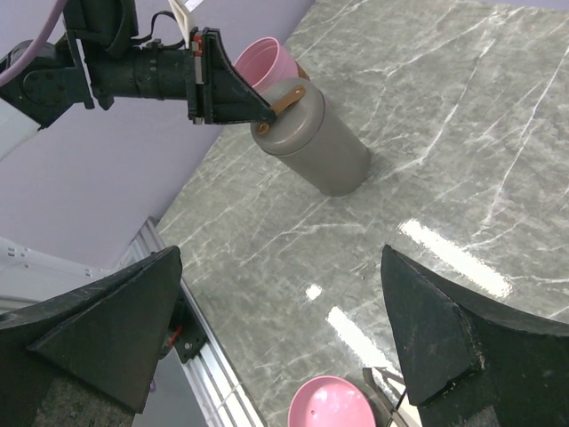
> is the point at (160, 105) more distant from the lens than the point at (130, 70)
yes
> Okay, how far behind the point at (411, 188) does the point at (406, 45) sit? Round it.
0.09 m
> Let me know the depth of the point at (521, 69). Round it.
0.47 m
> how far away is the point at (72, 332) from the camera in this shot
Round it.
0.08 m
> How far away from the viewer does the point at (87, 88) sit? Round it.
0.36 m
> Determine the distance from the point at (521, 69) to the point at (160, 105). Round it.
0.66 m
